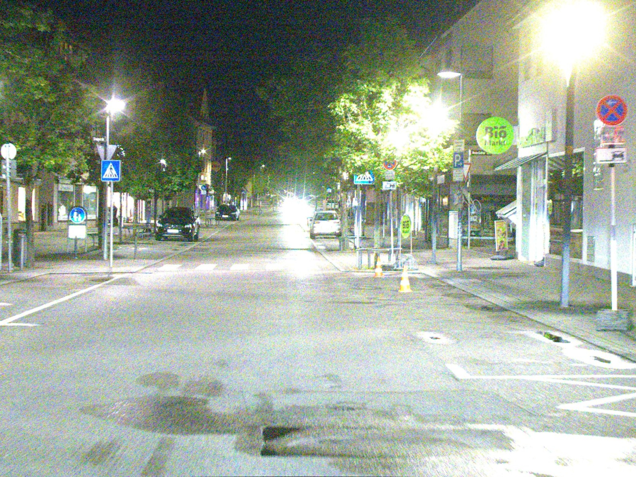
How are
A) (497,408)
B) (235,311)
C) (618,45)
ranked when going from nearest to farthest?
(497,408)
(235,311)
(618,45)

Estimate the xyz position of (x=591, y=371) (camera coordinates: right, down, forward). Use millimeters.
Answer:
(2740, 1322, 13726)

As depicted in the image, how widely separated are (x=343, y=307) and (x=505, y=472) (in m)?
14.7

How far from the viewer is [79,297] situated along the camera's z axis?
25.3 meters

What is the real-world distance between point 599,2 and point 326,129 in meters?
21.5

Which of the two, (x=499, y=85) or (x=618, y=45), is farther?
(x=499, y=85)

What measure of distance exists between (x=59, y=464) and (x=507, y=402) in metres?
4.30

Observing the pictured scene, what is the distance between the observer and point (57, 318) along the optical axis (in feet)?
65.5

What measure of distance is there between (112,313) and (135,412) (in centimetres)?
1058

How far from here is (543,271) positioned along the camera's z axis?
1320 inches

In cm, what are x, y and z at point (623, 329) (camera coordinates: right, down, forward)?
(395, 117, 1767)

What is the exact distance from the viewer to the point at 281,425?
9999mm

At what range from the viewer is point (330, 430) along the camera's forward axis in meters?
9.95

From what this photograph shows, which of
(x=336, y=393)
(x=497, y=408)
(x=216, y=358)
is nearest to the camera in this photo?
(x=497, y=408)

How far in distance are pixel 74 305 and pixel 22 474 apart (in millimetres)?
15107

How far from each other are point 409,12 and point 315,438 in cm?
2796

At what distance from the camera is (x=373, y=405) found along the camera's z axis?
442 inches

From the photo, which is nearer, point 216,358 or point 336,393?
point 336,393

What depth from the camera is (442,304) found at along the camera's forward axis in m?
23.6

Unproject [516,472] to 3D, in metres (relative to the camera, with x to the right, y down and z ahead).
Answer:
(1.20, 1.41, 8.31)

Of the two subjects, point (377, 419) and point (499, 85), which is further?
point (499, 85)

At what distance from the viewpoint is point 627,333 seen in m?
17.6

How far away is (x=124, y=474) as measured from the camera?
27.0 ft
